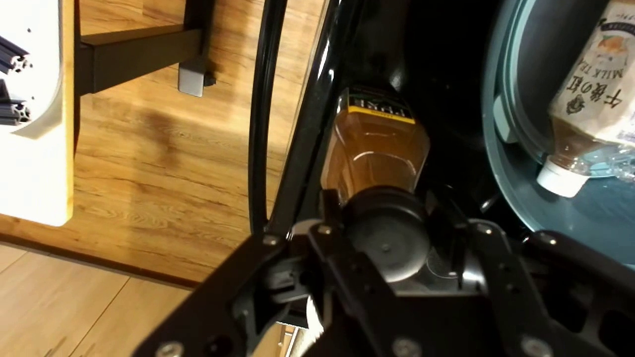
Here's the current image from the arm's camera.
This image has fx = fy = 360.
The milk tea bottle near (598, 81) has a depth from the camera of 9.8 inches.
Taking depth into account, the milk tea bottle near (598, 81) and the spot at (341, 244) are 9.5 inches apart.
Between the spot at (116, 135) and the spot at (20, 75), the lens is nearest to the spot at (20, 75).
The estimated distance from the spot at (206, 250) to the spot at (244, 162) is 17.6 inches.
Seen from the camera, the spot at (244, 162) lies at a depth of 53.4 inches.
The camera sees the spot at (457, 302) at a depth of 3.7 inches.
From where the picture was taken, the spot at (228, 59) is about 47.4 inches away.
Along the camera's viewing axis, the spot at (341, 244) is 4.7 inches out.
